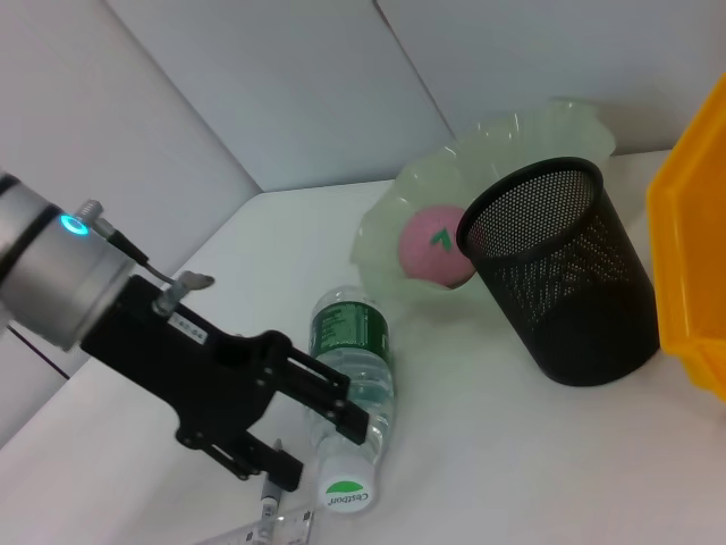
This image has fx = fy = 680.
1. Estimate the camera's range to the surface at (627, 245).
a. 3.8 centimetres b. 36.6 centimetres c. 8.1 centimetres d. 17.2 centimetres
b.
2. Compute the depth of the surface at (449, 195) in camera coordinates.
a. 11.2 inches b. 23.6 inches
b.
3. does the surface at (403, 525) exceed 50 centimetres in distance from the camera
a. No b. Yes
a.
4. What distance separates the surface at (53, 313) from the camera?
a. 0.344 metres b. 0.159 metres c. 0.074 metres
a.
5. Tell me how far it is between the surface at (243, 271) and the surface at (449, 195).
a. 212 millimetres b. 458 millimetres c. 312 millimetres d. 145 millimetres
c.
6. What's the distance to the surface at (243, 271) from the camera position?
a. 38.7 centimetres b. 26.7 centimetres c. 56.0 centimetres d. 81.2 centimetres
d.
